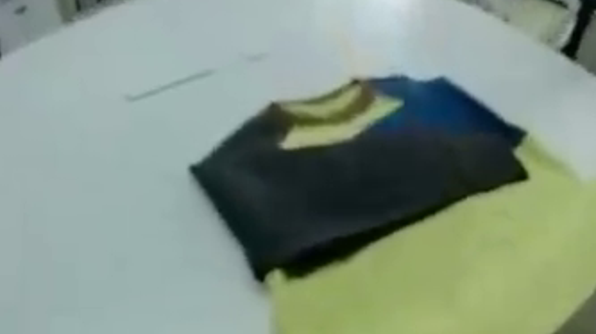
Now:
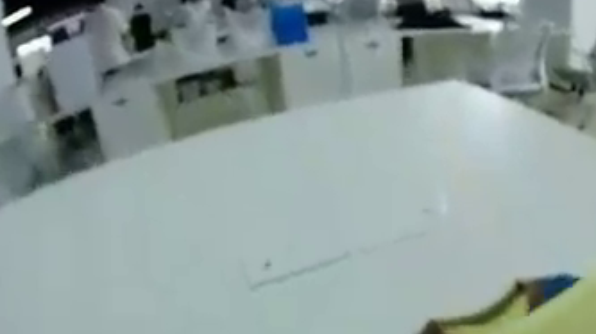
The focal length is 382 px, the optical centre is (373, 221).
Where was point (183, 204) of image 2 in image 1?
[78, 62]
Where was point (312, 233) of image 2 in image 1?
[183, 61]
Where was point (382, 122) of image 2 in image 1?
out of view
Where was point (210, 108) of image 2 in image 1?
[106, 10]
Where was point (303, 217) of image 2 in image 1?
[178, 52]
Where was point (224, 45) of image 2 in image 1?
out of view
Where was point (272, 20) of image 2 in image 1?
out of view
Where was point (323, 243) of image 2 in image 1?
[191, 66]
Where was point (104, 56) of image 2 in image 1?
out of view
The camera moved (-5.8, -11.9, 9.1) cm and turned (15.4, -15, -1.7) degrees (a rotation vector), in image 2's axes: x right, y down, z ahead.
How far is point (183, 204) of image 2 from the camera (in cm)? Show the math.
Match in image 1: (78, 62)
Lens distortion: too large to triangulate
Estimated depth ~ 59.0 cm
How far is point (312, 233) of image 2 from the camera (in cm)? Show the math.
Match in image 1: (183, 61)
Lens distortion: too large to triangulate
Estimated depth ~ 50.6 cm
